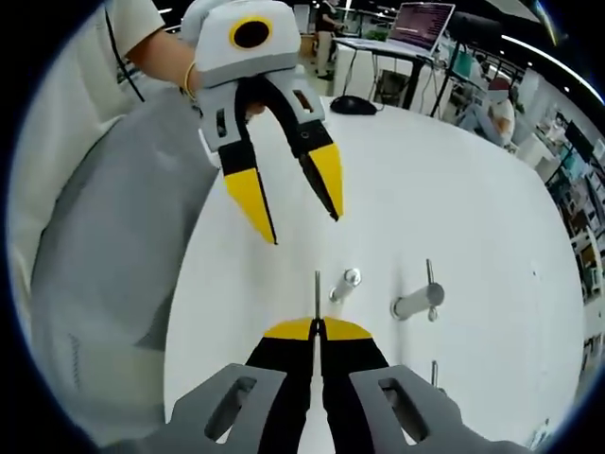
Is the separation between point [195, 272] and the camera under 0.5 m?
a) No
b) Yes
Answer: b) Yes
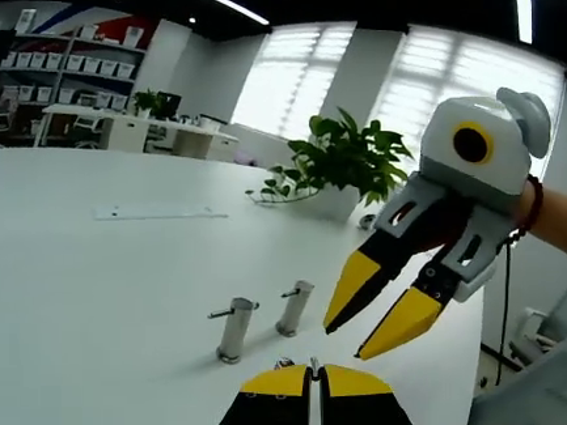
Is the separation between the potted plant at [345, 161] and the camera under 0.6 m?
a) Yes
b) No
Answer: b) No
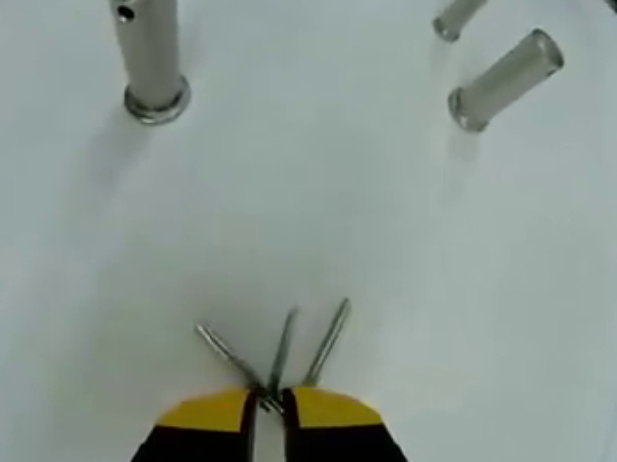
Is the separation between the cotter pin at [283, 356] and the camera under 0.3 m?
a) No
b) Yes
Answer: b) Yes
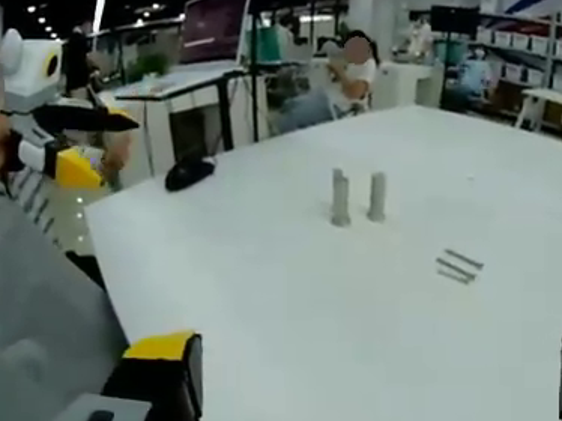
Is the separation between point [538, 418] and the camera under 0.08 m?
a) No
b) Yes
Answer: a) No
